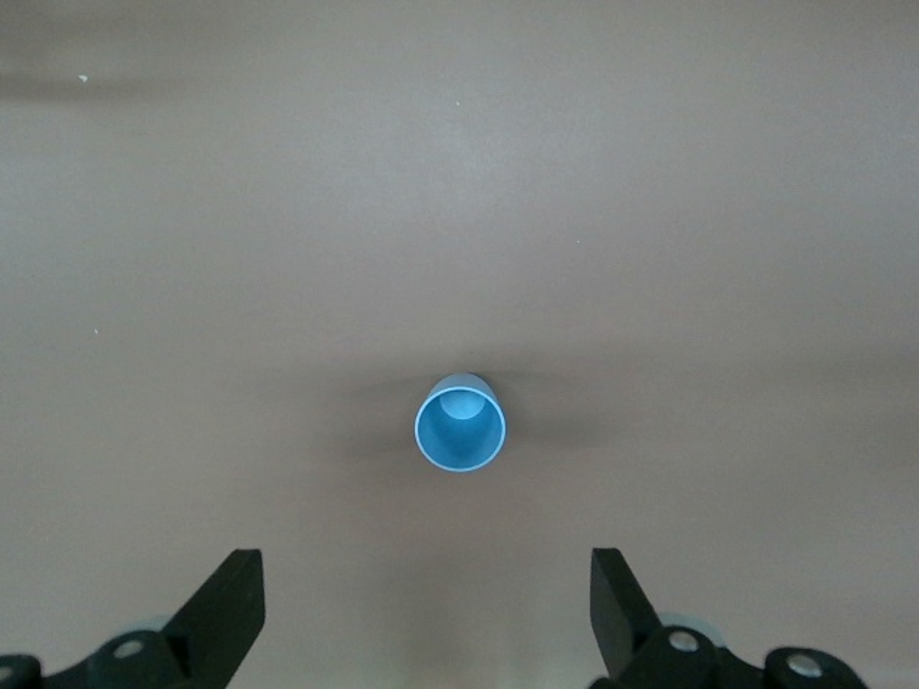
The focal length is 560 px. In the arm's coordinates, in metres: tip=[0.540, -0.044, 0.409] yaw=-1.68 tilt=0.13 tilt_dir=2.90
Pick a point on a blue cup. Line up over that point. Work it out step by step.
Blue cup: pixel (461, 427)
Where the gripper would land: (460, 322)
Gap right in the picture ≈ -0.001 m
Gap up in the picture ≈ -0.107 m
Picture right, in the arm's axes = (cos(yaw), sin(yaw)) = (cos(-1.68), sin(-1.68)) = (-0.109, -0.994)
Picture up, in the arm's axes = (-sin(yaw), cos(yaw)) = (0.994, -0.109)
Move = gap right × picture right + gap up × picture up = -0.001 × (-0.109, -0.994) + (-0.107) × (0.994, -0.109) = (-0.106, 0.013) m
Goal = tip + move = (0.540, -0.044) + (-0.106, 0.013) = (0.434, -0.031) m
Length of the move = √((-0.106)² + 0.013²) = 0.107 m
Lined up to begin with (within 0.02 m)? 0.107 ≥ 0.02, so no
